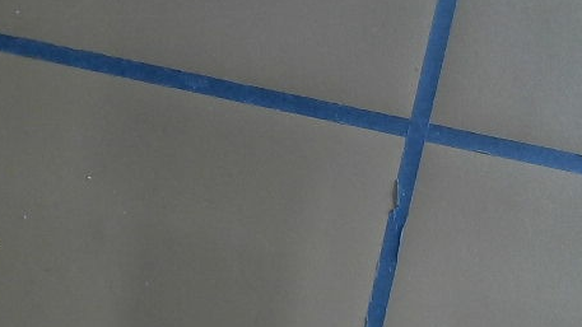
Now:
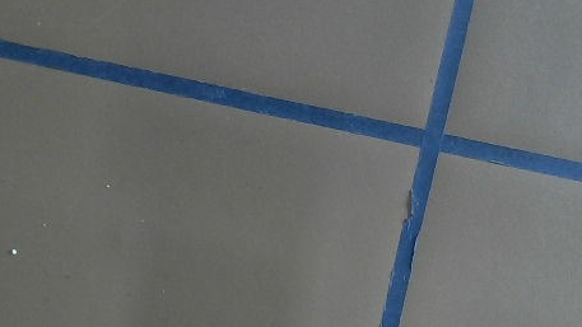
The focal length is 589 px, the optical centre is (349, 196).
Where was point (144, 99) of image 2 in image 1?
[125, 89]
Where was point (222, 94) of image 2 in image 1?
[204, 84]
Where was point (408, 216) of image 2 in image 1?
[393, 207]
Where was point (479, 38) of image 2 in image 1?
[465, 26]
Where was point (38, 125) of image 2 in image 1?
[18, 115]
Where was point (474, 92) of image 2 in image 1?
[460, 81]
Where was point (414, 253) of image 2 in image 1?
[400, 244]
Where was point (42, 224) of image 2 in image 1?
[23, 216]
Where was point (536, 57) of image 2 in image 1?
[523, 46]
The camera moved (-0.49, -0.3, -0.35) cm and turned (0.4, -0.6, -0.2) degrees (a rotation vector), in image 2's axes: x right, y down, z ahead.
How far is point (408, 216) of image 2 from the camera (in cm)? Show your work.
Same point in image 1: (393, 207)
Lens distortion: small
Without the rotation = (393, 207) rotated by (-0.4, 0.6, 0.2) degrees = (399, 211)
Disparity in x = 399 − 408 = -9 px, too small to triangulate
Estimated depth ≈ 31.8 cm
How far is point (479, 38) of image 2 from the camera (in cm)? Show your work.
Same point in image 1: (465, 26)
Lens distortion: small
Without the rotation = (465, 26) rotated by (-0.4, 0.6, 0.2) degrees = (472, 31)
Disparity in x = 472 − 479 = -7 px, too small to triangulate
Estimated depth ≈ 31.1 cm
